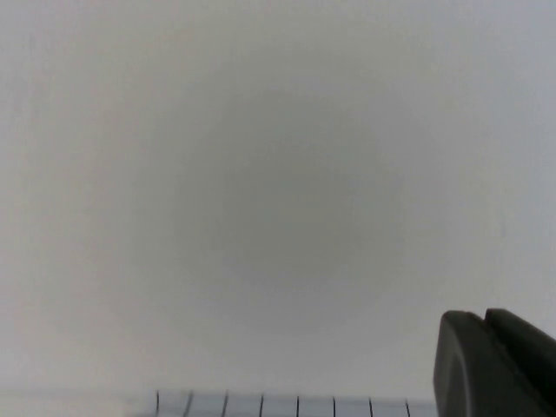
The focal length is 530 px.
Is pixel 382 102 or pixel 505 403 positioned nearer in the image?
pixel 505 403

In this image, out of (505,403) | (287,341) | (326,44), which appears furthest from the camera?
(287,341)

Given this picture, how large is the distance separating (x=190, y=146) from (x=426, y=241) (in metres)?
0.284

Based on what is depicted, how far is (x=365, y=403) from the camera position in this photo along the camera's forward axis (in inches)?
26.78

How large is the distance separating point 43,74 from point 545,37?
0.509 m

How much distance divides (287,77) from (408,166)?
0.162m

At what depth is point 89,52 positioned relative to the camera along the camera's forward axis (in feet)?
1.768

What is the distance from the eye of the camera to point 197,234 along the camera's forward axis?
59.9 cm

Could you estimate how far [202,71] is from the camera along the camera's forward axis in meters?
0.544

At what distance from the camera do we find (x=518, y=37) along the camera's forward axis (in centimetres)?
53.3

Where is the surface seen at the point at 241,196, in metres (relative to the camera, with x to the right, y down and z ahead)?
(-0.038, -0.026, 0.586)

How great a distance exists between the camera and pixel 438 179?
1.899 ft

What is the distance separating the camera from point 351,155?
57.2cm

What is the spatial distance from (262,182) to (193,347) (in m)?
0.227

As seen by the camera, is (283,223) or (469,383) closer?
(469,383)

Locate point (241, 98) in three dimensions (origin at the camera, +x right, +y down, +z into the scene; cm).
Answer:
(-3.5, -12.8, 55.3)

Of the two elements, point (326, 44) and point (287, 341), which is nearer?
point (326, 44)

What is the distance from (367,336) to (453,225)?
0.169 m

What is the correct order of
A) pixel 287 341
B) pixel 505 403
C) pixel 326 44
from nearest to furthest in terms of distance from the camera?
pixel 505 403
pixel 326 44
pixel 287 341

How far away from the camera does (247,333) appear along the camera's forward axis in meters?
0.643

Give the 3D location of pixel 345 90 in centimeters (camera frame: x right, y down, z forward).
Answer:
(7.3, -13.5, 55.0)

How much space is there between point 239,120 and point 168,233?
15.2cm

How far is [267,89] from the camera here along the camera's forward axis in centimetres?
55.0
